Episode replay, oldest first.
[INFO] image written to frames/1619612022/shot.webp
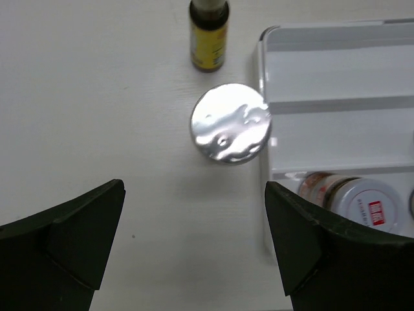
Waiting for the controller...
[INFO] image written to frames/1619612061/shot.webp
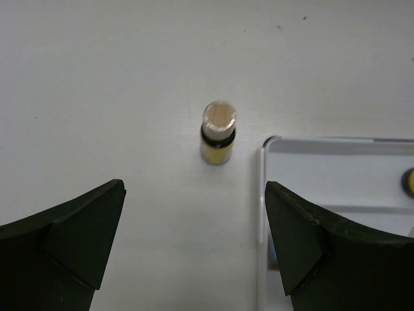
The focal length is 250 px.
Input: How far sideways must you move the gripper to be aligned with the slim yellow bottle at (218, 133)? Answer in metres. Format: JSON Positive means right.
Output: {"right_m": 0.019}
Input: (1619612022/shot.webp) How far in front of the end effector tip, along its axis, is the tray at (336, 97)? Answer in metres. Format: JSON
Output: {"estimate_m": 0.179}
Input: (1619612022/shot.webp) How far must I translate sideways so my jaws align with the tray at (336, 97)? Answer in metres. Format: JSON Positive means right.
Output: {"right_m": 0.173}
